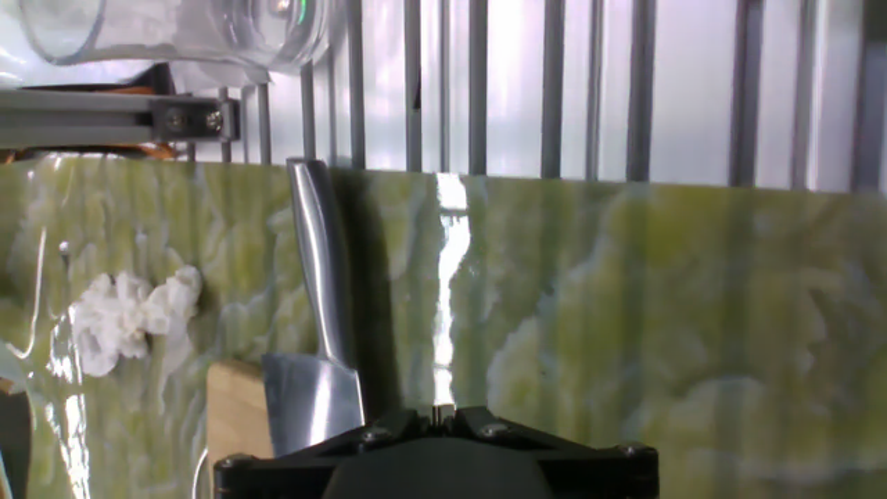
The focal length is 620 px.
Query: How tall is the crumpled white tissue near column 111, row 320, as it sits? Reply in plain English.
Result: It's 2.7cm tall.
